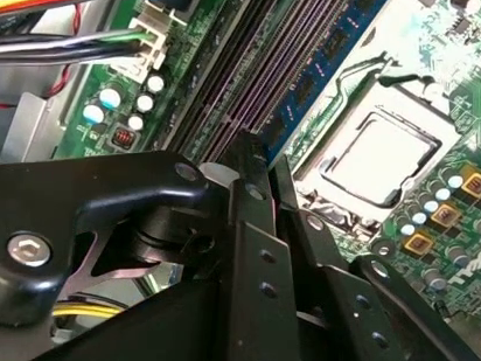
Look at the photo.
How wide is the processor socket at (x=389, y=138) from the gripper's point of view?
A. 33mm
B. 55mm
B. 55mm
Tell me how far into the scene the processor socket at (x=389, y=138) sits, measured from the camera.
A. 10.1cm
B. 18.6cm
B. 18.6cm
